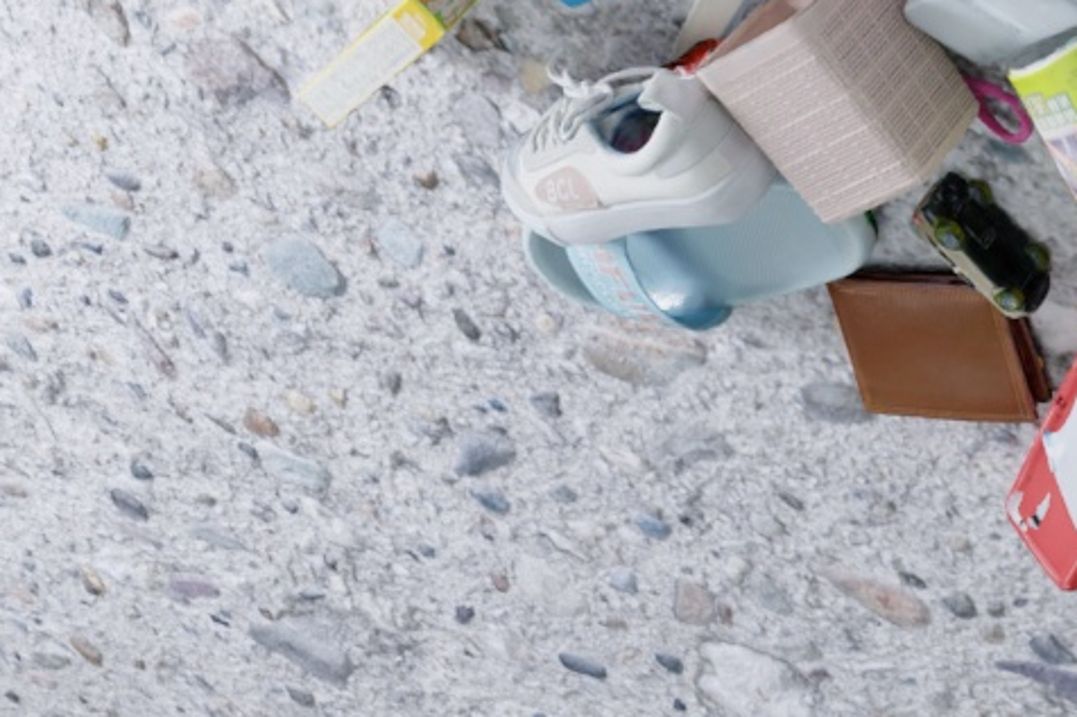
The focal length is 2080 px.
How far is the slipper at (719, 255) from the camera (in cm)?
123.6
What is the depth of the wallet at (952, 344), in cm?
122.6
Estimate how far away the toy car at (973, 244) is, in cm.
115.5
